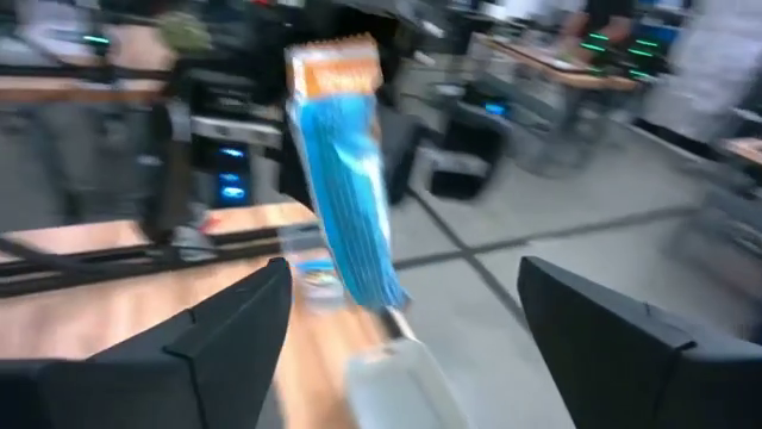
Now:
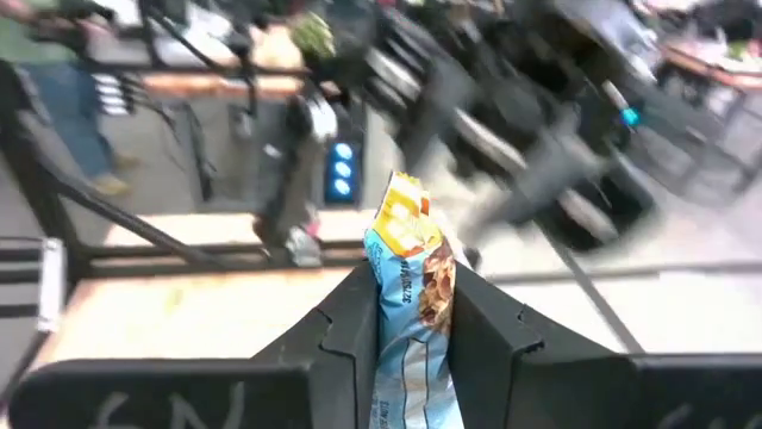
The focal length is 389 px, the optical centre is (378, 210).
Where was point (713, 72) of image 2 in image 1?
[547, 69]
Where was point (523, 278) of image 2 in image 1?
[418, 260]
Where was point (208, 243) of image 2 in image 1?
[84, 251]
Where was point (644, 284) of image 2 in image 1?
[518, 251]
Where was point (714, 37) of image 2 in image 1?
[547, 44]
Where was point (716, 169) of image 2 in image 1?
[561, 152]
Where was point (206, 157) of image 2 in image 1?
[68, 171]
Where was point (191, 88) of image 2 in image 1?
[38, 92]
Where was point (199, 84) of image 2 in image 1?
[48, 86]
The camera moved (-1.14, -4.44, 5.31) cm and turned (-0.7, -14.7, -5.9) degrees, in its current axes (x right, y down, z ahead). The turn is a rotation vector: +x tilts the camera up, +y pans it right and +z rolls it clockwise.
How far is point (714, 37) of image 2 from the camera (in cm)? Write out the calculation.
Same point in image 1: (547, 44)
Lens distortion: small
Without the rotation = (547, 44) rotated by (0.7, 14.7, 5.9) degrees = (706, 36)
Shift in x = 706 - 714 = -8 px, too small to triangulate
Depth ≈ 301.8 cm
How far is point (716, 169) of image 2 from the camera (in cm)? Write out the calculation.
Same point in image 1: (561, 152)
Lens distortion: small
Without the rotation = (561, 152) rotated by (0.7, 14.7, 5.9) degrees = (710, 165)
Shift in x = 710 - 716 = -6 px, too small to triangulate
Depth ≈ 294.4 cm
